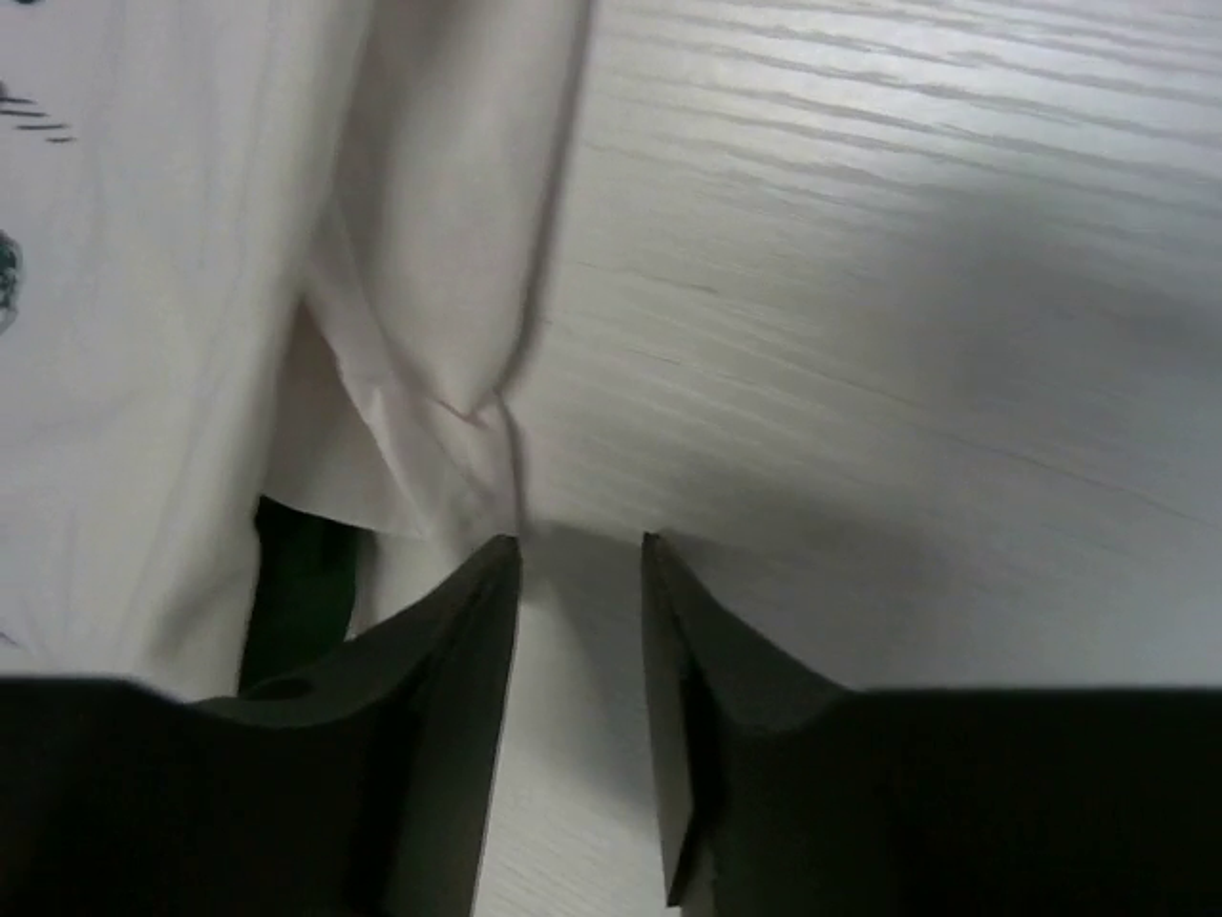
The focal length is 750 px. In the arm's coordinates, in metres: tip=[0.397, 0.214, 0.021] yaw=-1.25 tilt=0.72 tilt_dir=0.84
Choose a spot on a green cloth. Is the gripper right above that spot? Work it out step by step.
Green cloth: at (308, 564)
Where the gripper would land: (588, 546)
Gap right in the picture ~ -0.061 m
Gap up in the picture ~ -0.008 m
Picture right, in the arm's axes = (cos(yaw), sin(yaw)) = (cos(-1.25), sin(-1.25)) = (0.315, -0.949)
Picture up, in the arm's axes = (-sin(yaw), cos(yaw)) = (0.949, 0.315)
Move = gap right * picture right + gap up * picture up = -0.061 * (0.315, -0.949) + (-0.008) * (0.949, 0.315) = (-0.027, 0.055) m
New position = tip + move = (0.397, 0.214) + (-0.027, 0.055) = (0.370, 0.269) m
Length of the move = sqrt((-0.027)**2 + 0.055**2) = 0.061 m
Lined up (within 0.02 m)? 0.061 >= 0.02, so no
